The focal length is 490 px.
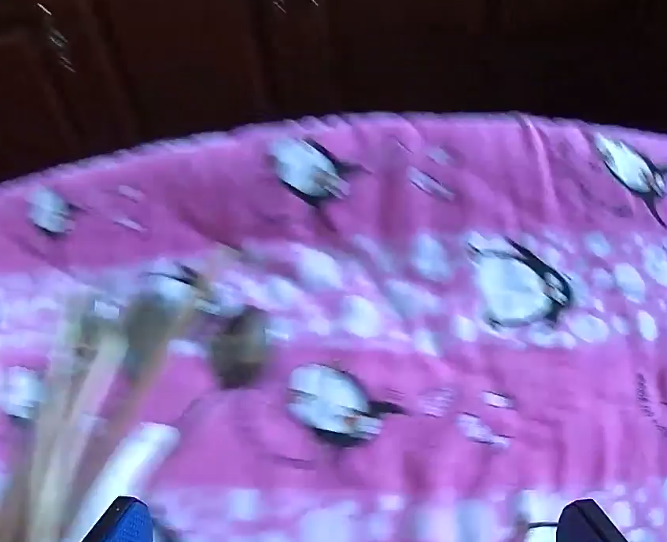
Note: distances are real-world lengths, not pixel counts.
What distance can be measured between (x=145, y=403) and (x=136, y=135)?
0.806m

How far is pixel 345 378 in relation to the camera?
22.9 centimetres

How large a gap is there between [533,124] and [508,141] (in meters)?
0.025

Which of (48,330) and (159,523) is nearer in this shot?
(159,523)

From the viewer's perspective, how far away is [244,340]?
0.253m

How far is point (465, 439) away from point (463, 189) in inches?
5.59

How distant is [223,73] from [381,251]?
0.693 metres

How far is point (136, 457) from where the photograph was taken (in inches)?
8.18

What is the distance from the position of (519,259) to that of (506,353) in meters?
0.058

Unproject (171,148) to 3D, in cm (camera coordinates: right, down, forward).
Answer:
(-10.8, -8.6, 31.0)

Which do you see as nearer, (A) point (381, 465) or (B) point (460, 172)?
(A) point (381, 465)

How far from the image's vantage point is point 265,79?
842 mm

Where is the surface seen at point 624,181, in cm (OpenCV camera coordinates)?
(17.4, -6.3, 25.5)

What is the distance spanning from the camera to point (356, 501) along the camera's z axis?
18.4 cm

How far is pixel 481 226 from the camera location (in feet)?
0.867

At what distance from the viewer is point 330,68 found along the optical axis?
830mm

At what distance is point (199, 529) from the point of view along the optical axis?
18.2 centimetres

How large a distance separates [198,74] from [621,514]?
0.890 m

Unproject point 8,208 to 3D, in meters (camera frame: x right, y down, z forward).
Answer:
(-0.258, -0.063, 0.325)

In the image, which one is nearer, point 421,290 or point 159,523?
point 159,523

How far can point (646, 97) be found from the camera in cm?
82.7

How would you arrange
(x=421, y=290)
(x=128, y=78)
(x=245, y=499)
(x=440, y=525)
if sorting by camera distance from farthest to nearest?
(x=128, y=78), (x=421, y=290), (x=245, y=499), (x=440, y=525)

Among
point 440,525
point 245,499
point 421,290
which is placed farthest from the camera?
point 421,290
